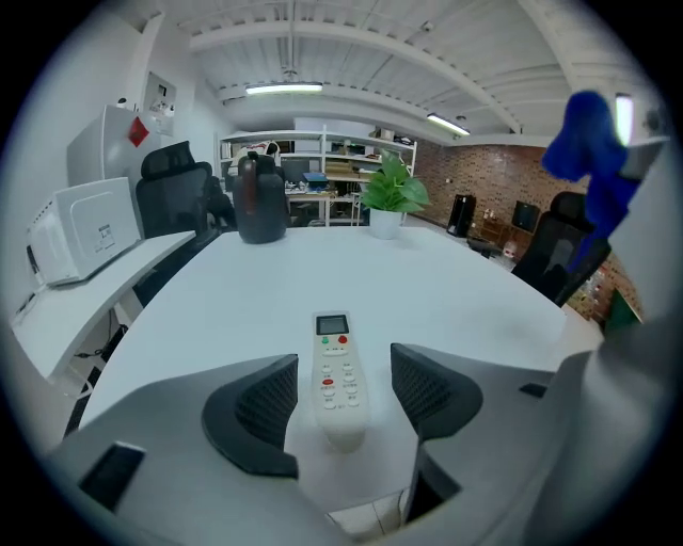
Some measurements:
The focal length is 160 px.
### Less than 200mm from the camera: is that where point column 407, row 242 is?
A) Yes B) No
B

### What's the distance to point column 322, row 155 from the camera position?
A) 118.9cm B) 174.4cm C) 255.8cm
C

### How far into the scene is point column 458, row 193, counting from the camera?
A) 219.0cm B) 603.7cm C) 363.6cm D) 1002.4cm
C

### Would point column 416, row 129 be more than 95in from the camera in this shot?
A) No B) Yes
B

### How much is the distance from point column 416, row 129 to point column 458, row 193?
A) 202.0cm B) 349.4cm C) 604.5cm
A

